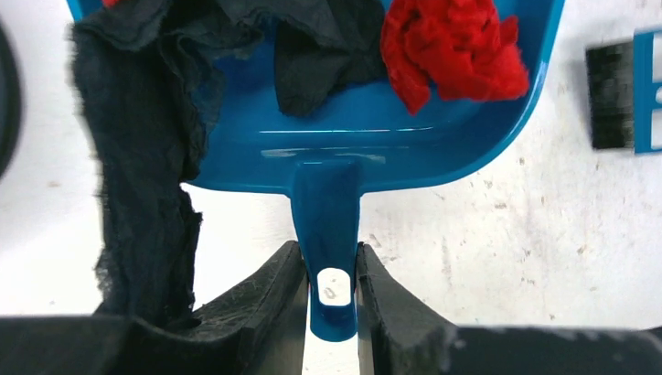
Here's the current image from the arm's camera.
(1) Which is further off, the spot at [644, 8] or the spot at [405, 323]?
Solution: the spot at [644, 8]
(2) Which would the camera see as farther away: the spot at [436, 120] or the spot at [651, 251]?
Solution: the spot at [651, 251]
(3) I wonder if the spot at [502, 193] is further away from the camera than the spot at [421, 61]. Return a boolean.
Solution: true
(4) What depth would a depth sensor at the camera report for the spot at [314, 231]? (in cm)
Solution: roughly 12.4 cm
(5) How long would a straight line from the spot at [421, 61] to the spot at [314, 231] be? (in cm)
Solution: roughly 5.9 cm
